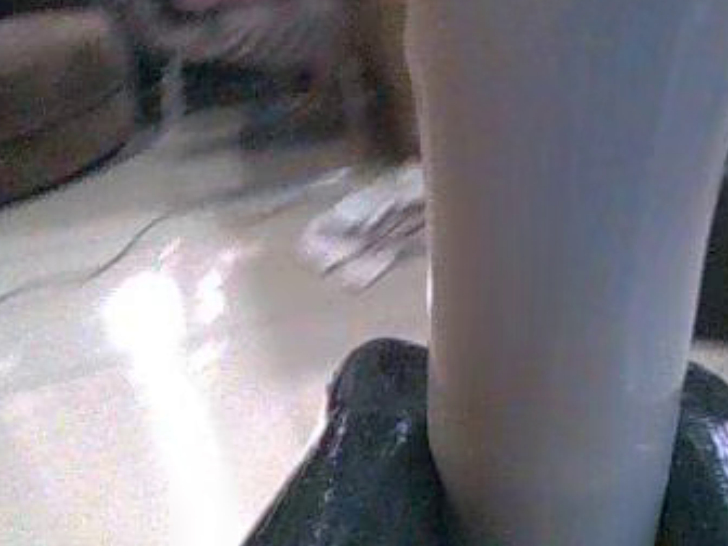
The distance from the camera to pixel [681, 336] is 6.4 cm.
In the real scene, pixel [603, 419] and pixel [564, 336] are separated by 0.8 cm, point to point.
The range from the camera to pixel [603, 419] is 6.3 cm.
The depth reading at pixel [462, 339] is 6.5 cm.
